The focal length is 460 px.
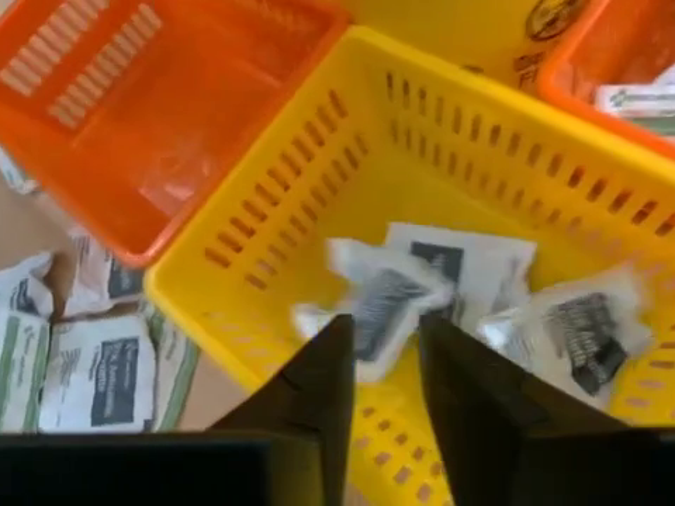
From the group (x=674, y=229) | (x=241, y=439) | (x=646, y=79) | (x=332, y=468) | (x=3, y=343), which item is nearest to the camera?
(x=241, y=439)

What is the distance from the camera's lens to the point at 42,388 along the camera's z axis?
20.3 cm

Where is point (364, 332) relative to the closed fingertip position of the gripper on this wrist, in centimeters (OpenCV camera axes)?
(-0.3, 1.0, 5.8)

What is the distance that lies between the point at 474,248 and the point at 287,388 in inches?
4.72

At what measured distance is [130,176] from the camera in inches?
9.09

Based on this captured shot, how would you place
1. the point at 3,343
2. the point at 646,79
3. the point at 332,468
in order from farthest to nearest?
the point at 3,343
the point at 646,79
the point at 332,468

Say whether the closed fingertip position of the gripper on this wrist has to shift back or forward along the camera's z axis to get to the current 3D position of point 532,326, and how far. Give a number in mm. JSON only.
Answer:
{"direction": "forward", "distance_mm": 45}

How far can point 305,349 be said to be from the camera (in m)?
0.085

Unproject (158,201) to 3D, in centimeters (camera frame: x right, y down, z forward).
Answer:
(-8.6, -2.5, 22.2)

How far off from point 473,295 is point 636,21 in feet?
0.385

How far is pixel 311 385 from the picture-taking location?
0.070 m

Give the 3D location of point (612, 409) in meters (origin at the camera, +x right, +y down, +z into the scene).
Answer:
(0.087, 0.050, 0.141)

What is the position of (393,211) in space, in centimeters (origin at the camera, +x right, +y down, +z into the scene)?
(2.3, -1.7, 18.7)

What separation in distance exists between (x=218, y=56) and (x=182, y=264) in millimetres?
137

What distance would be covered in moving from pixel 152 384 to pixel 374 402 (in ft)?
0.315

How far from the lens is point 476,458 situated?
7.1 centimetres

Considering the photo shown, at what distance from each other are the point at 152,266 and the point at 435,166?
0.111 meters

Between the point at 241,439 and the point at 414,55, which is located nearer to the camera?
the point at 241,439

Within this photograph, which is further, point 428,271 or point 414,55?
point 428,271

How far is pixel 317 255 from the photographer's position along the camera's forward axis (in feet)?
0.623

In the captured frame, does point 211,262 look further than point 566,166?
Yes

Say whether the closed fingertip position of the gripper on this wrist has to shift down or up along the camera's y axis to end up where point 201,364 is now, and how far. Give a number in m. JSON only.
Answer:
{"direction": "down", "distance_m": 0.028}

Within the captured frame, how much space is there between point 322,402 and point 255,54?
19.7 centimetres

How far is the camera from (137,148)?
0.771 feet

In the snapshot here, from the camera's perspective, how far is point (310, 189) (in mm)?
178

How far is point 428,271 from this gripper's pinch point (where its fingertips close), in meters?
0.065

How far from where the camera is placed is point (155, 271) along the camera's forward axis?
14.2 cm
